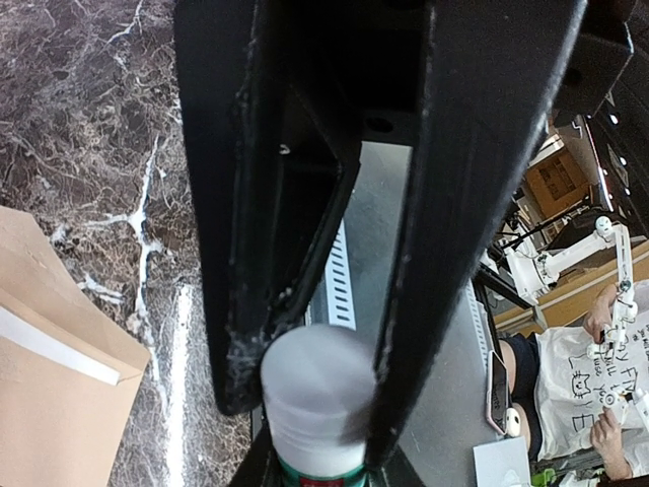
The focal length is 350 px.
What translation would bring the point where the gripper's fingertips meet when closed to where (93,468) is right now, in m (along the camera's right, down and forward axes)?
(-0.135, 0.079, 0.056)

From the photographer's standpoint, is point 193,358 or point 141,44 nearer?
point 193,358

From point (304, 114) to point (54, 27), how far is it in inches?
15.89

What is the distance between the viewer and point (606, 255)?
1.902 meters

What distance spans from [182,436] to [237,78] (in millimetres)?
231

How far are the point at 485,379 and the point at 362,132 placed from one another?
57.6cm

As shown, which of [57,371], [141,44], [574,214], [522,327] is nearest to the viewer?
[57,371]

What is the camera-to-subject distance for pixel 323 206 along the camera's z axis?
8.6 cm

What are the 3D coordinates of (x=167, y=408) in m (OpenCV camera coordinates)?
(-0.100, 0.110, 0.203)

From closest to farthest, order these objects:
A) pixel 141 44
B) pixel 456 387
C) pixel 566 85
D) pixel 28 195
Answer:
pixel 566 85 < pixel 28 195 < pixel 141 44 < pixel 456 387

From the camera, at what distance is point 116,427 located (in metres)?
0.171

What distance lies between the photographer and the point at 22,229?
150mm

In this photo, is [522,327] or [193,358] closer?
[193,358]

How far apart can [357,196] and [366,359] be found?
0.447 m

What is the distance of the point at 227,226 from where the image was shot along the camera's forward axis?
0.051m

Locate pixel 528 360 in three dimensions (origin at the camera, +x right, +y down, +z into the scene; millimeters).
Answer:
(586, 317, 799)

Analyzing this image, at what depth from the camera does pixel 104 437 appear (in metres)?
0.163

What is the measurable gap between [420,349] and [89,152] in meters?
0.300

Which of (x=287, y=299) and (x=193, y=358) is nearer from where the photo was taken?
(x=287, y=299)

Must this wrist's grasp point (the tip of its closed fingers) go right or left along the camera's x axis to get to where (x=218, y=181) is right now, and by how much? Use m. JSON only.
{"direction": "left", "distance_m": 0.017}

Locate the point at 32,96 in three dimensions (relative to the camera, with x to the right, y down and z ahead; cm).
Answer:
(-25.1, -13.1, 21.8)

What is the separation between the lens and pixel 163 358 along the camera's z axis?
0.220m

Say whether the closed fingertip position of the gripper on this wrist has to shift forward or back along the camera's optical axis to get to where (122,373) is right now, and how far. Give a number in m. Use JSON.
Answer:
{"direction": "forward", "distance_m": 0.099}

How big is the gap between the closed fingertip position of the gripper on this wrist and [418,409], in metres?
0.334

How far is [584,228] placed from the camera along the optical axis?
7.214 feet

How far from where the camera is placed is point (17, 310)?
157mm

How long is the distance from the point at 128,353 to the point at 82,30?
0.357m
